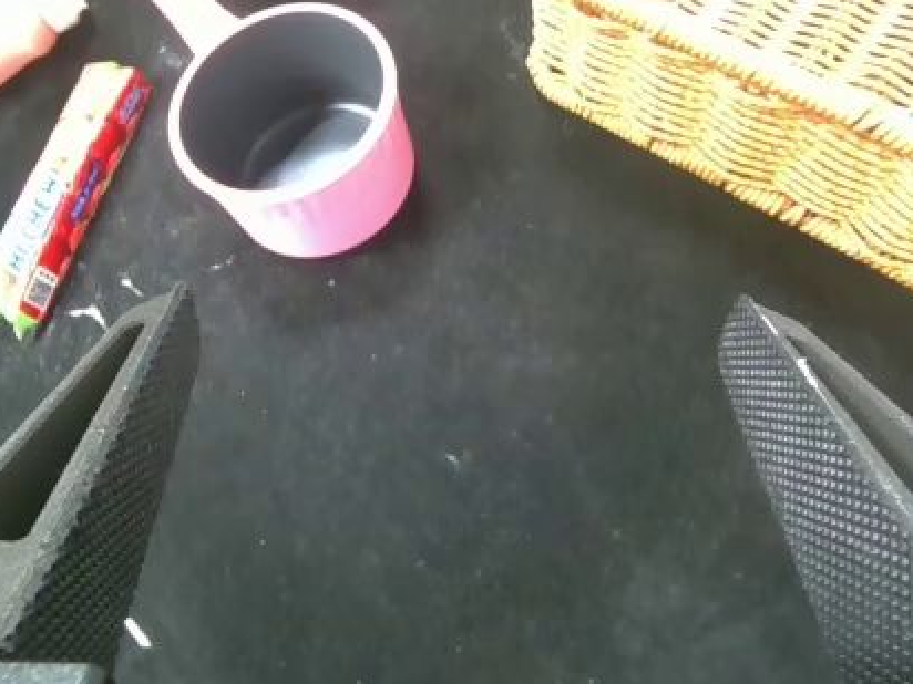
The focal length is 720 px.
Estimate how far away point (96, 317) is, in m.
0.316
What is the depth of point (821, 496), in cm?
9.1
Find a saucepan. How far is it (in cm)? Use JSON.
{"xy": [289, 133], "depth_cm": 32.1}
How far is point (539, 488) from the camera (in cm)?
25.1
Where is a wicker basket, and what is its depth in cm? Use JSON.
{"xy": [772, 87], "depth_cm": 21.0}
